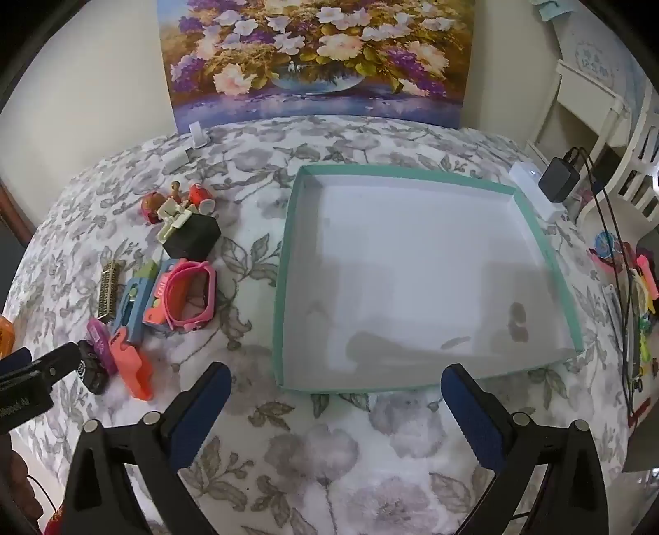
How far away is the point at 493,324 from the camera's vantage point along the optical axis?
0.200 m

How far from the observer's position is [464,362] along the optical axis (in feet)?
0.609

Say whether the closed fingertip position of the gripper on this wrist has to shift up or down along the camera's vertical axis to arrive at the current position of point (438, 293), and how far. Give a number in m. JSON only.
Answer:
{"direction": "up", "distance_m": 0.033}

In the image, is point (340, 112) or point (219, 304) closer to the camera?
point (219, 304)

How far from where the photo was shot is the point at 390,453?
0.507 feet

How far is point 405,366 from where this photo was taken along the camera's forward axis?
18.5cm

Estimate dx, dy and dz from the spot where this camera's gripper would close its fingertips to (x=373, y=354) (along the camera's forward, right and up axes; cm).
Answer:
(6.1, 2.9, -1.4)

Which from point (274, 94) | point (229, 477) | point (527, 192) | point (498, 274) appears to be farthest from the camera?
point (274, 94)

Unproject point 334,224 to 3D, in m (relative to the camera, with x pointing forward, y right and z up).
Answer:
(0.252, 0.000, 0.067)

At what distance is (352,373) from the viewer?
18.4 cm

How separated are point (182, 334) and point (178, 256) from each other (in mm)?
77

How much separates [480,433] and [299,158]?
35.3 cm

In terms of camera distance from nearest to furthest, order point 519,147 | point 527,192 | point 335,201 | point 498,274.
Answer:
point 498,274
point 335,201
point 527,192
point 519,147

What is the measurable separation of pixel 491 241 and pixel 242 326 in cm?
27.6

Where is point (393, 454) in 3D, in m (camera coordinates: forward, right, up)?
(0.154, 0.044, -0.121)

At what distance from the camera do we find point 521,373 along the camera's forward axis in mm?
179

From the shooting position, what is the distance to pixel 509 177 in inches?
12.68

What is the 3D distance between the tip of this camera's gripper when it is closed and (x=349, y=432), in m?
0.076

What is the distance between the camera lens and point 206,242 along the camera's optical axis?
22.7 centimetres

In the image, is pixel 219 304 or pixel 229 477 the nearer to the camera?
pixel 229 477

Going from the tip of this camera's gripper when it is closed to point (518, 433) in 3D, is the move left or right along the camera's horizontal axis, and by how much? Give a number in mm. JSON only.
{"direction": "right", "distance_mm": 53}

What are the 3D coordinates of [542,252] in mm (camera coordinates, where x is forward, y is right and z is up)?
(225, 251, 45)

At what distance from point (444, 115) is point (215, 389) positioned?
0.544 m

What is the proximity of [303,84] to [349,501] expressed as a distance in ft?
1.873

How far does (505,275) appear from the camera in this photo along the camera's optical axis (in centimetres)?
22.5

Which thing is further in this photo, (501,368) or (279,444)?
(501,368)

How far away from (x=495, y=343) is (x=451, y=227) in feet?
0.437
